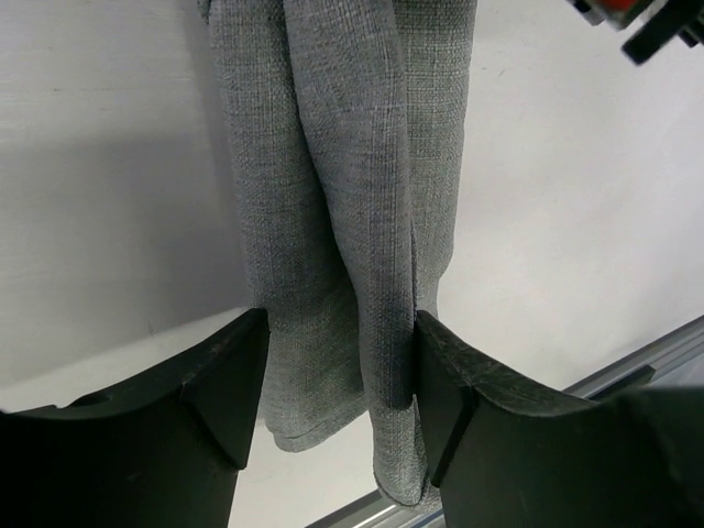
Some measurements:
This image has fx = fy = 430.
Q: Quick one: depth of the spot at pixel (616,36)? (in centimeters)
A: 18 cm.
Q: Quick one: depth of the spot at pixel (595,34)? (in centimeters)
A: 18 cm.
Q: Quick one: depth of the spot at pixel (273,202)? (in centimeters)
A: 13 cm.
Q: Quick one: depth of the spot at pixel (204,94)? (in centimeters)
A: 11 cm.
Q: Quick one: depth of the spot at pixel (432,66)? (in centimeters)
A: 13 cm.
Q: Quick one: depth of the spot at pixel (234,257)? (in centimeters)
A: 14 cm.
